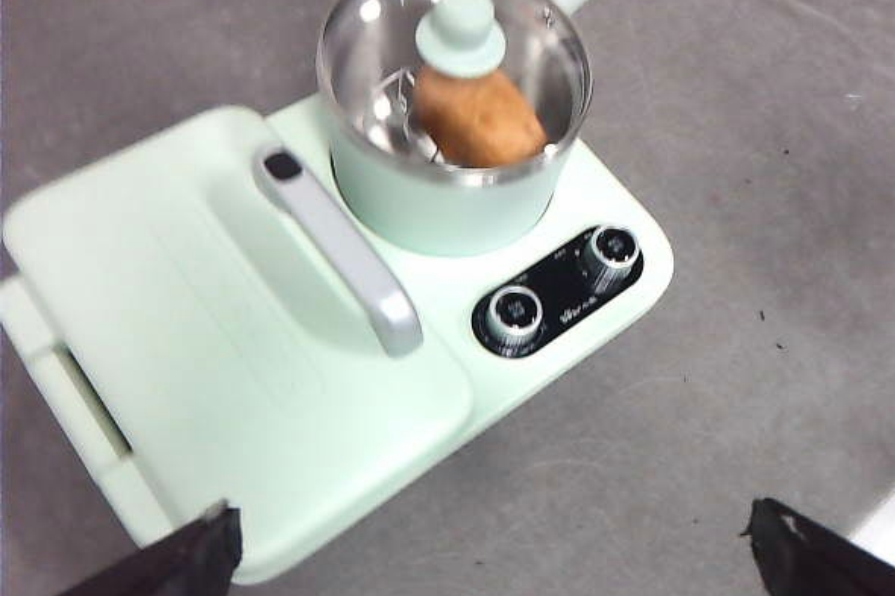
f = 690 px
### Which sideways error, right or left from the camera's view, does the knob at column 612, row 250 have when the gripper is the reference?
right

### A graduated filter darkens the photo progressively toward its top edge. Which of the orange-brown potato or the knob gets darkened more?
the orange-brown potato

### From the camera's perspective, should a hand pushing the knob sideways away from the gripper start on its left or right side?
left

